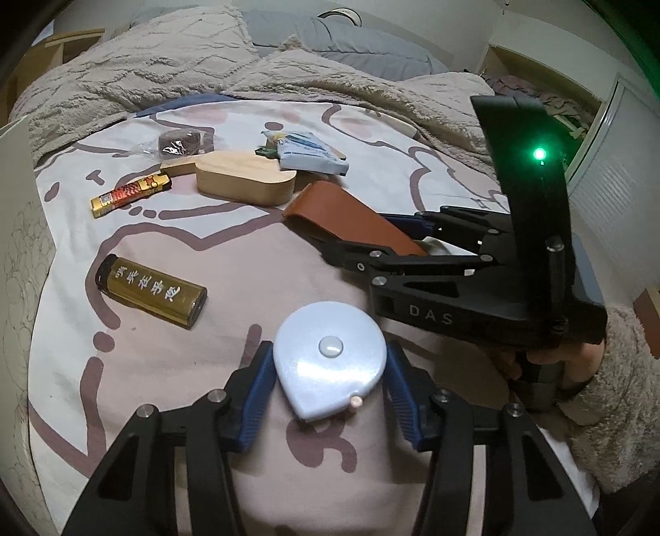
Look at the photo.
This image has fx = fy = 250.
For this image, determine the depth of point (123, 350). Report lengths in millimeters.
About 97mm from the camera.
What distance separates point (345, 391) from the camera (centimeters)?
Point (345, 391) sits about 9.7cm away.
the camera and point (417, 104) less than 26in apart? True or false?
true
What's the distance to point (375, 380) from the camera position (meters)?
Maybe 0.100m.
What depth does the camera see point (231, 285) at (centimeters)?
Around 14.0cm.
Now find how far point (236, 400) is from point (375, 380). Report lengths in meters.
I get 0.056m.
